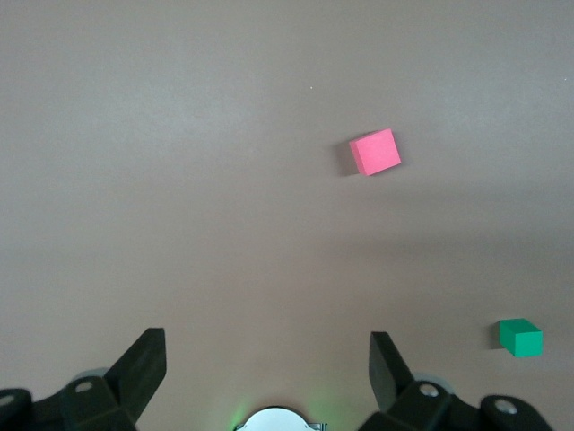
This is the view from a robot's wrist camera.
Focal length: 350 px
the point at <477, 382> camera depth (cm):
70.4
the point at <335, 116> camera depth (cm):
60.0
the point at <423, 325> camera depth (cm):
67.9
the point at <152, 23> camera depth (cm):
57.1
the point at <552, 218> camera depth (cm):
63.5
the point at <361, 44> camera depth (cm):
57.6
